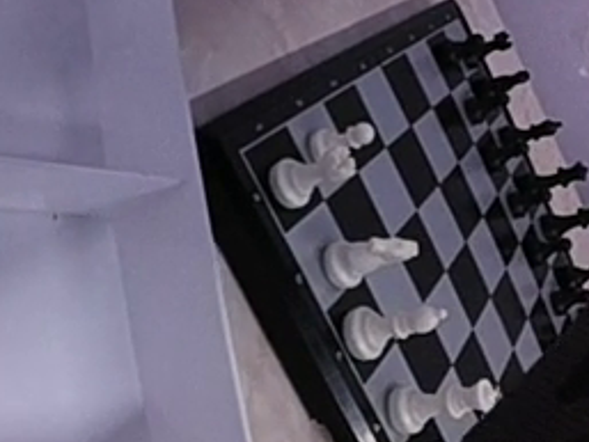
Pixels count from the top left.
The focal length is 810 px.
[request] Find the real distance, not the image one, between the tray located at (138, 1) and pixel (262, 264).
A: 2 in
B: 4 in
[reply] B
[request] depth from camera for the tray located at (138, 1)
A: 18 in
B: 10 in
[reply] B
[request] Tell me the distance from the viewpoint to pixel (207, 76).
A: 93 in
B: 47 in
C: 23 in
D: 12 in
[reply] D
[request] Distance of pixel (452, 257) from camera < 20 in?
A: No
B: Yes
[reply] B
